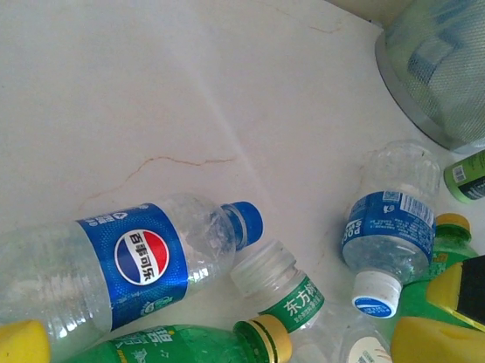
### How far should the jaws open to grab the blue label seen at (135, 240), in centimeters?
Just about 4.0 cm.

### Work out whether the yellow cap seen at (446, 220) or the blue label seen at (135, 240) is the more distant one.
The yellow cap.

